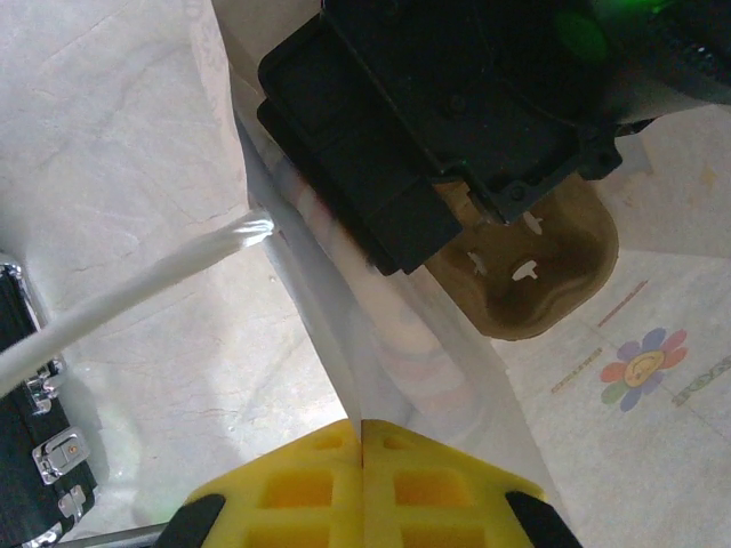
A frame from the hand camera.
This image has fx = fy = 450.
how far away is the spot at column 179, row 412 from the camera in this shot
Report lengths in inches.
Roughly 13.7 in

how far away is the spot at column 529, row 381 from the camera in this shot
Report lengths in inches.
Roughly 13.1 in

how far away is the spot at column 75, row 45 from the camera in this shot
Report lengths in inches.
Roughly 12.6 in

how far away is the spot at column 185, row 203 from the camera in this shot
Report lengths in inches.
Roughly 13.0 in

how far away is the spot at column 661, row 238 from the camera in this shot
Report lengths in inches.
Roughly 12.5 in

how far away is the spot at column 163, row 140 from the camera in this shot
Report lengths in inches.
Roughly 12.9 in

